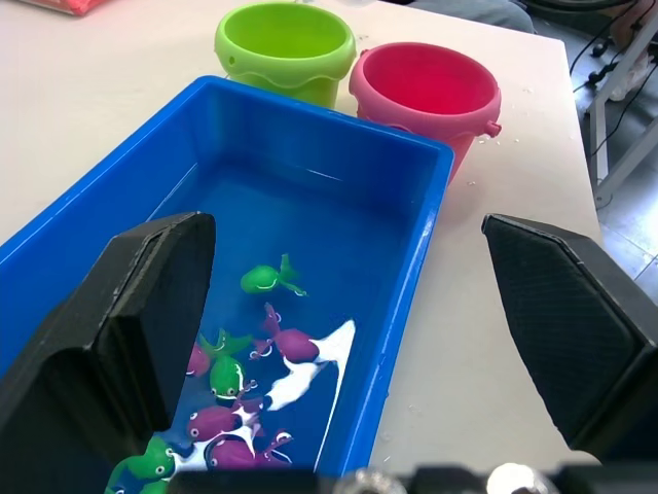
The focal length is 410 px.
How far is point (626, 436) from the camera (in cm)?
6.1
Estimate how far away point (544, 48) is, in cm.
59.5
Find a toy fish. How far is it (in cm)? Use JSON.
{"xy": [261, 280], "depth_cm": 25.5}
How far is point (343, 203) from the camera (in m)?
0.32
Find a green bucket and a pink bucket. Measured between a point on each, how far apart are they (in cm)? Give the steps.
Green bucket: pixel (293, 50), depth ≈ 38.2 cm
Pink bucket: pixel (430, 92), depth ≈ 35.8 cm
Gap across the image ≈ 13.3 cm
Depth gap = 38.2 - 35.8 = 2.4 cm
Straight-line distance = √(gap across the image² + depth gap²) = √(13.3² + 2.4²) = 13.5 cm
